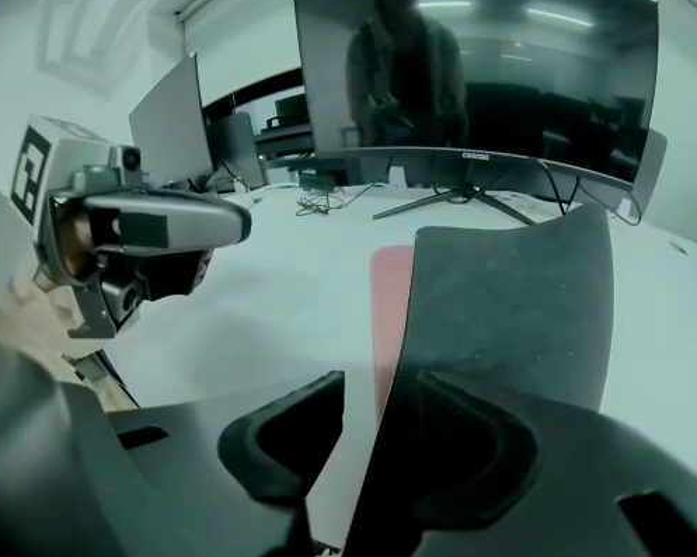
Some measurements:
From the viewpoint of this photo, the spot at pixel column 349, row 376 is 6.4 inches away.
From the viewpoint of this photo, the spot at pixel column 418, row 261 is 9.9 inches away.
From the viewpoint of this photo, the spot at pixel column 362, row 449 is 4.7 inches away.
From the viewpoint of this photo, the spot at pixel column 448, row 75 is 8.5 inches away.
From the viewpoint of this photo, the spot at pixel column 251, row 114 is 34.1 inches away.
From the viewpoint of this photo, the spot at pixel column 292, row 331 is 8.2 inches away.
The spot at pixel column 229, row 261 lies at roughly 13.2 inches from the camera.
